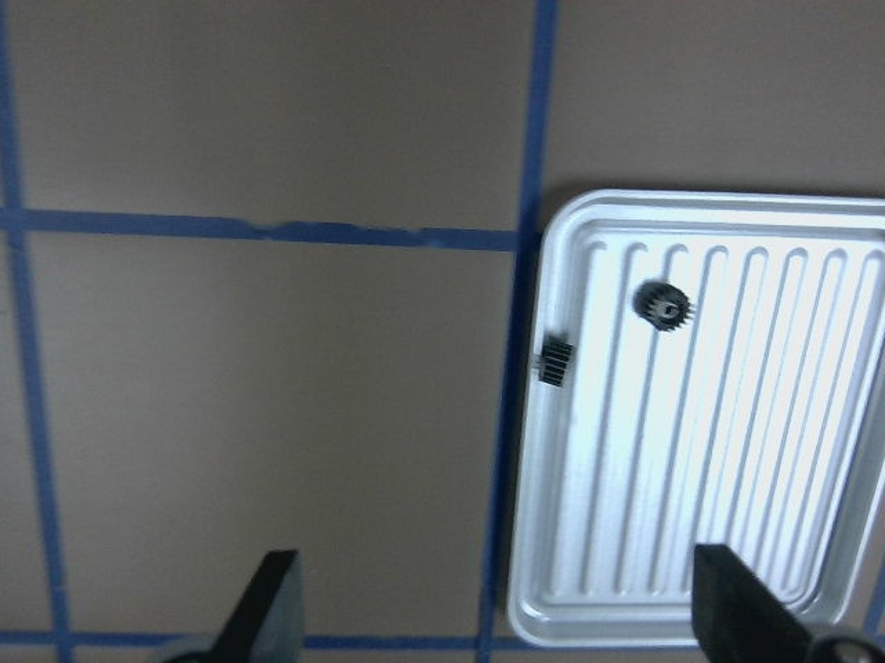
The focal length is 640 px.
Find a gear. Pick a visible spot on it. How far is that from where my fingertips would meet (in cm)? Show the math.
Where the fingertips would meet: pixel (493, 564), depth ≈ 16.0 cm
Gear: pixel (658, 303), depth ≈ 31.1 cm
Forward = object depth − fingertip depth = 31.1 − 16.0 = 15.1 cm
Right of the fingertips ≈ 9.2 cm
Down from the fingertips ≈ -7.3 cm
Straight-line distance = √(forward² + right² + down²) = √(15.1² + 9.2² + (-7.3)²) = 19.1 cm
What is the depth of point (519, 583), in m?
0.37
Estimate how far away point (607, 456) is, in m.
0.35
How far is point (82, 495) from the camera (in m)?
0.34
